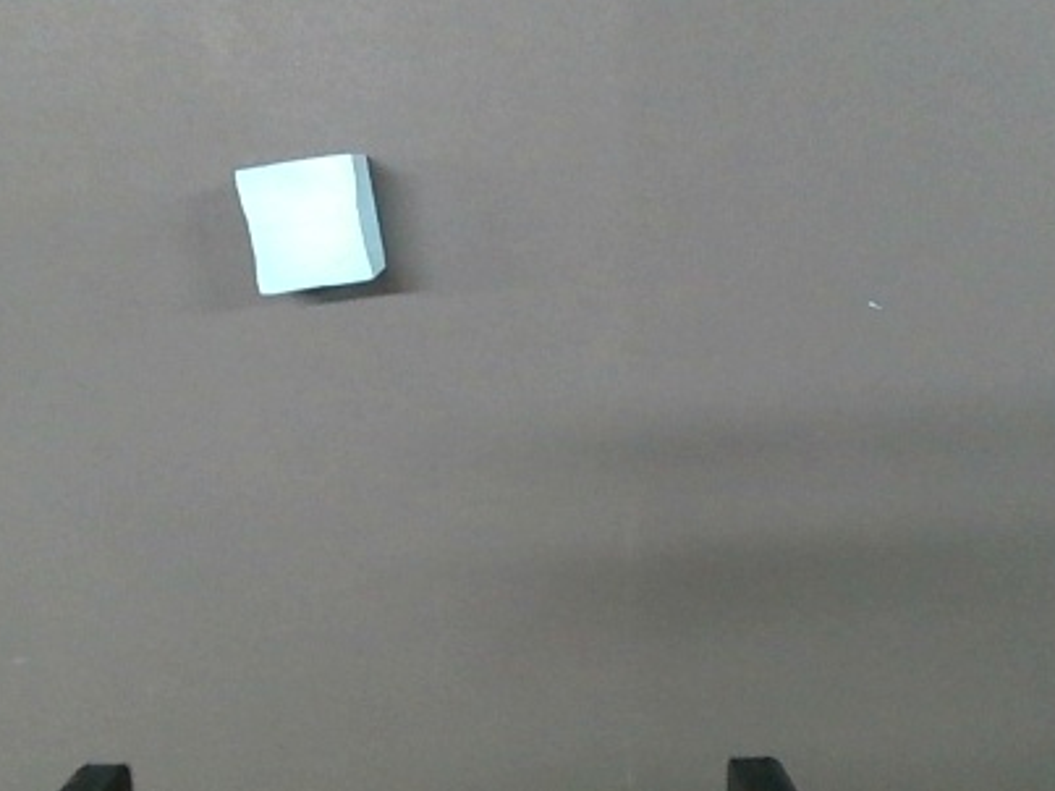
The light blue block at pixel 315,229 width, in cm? Approx. 6.2 centimeters.
